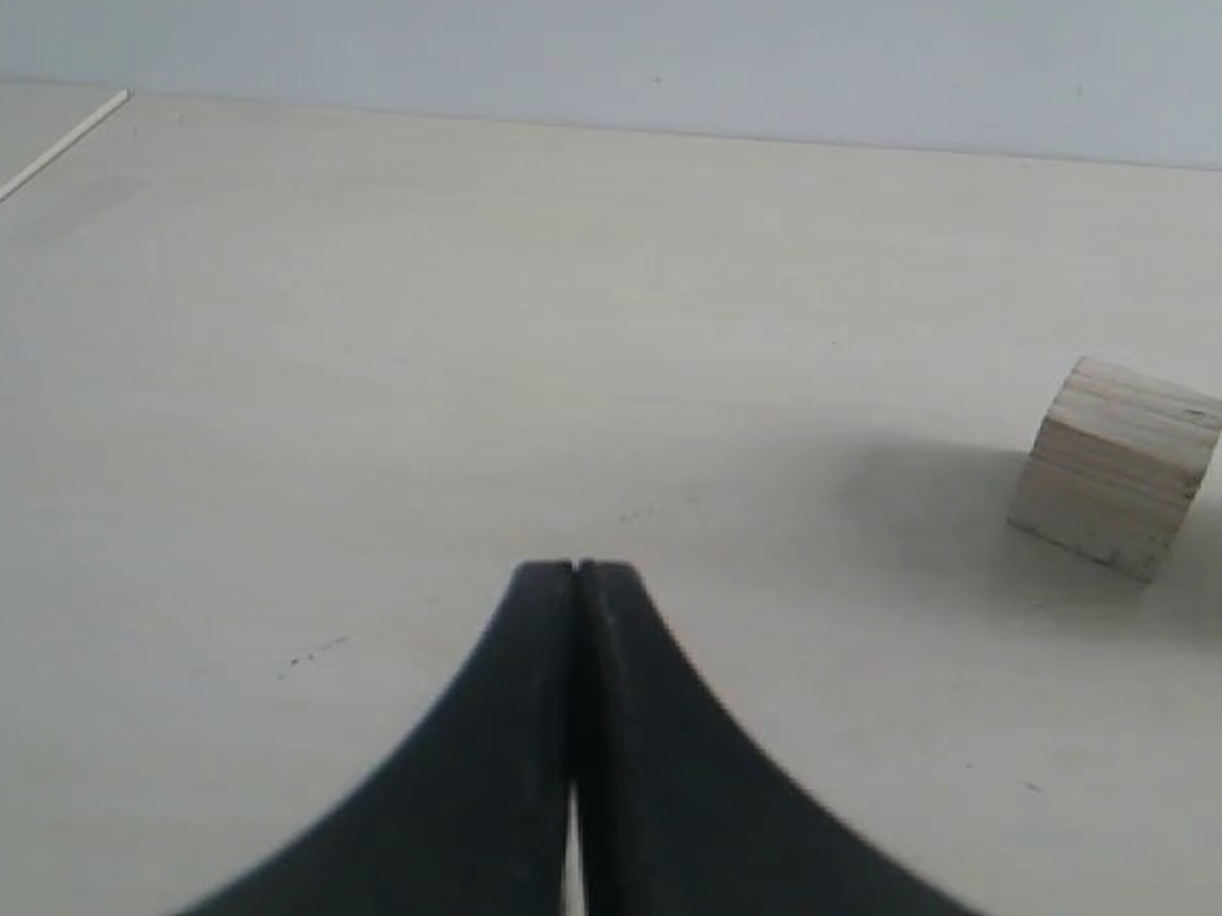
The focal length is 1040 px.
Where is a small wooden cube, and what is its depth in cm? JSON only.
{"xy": [1123, 446], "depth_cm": 34.3}
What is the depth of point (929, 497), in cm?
39.3
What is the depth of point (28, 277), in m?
0.50
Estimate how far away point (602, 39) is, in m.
0.64
